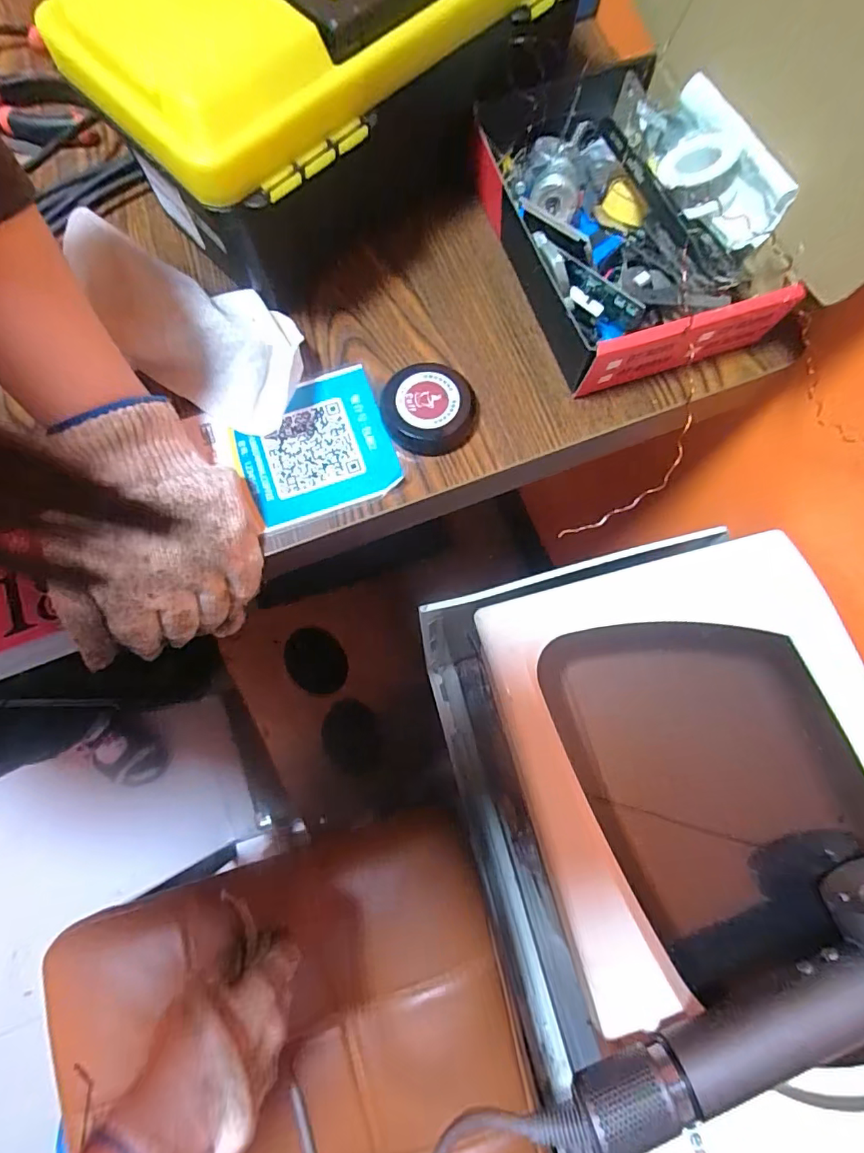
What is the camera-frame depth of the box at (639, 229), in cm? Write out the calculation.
Edges: (603, 68), (694, 363)
True size across the line of sight ~ 18.9 cm
Size in the image = sqrt((694 - 603)**2 + (363 - 68)**2) = 309 px
Focal length ~ 520 px
Depth = focal length * true size / size in the image = 520 * 18.9 / 309 = 31.8 cm
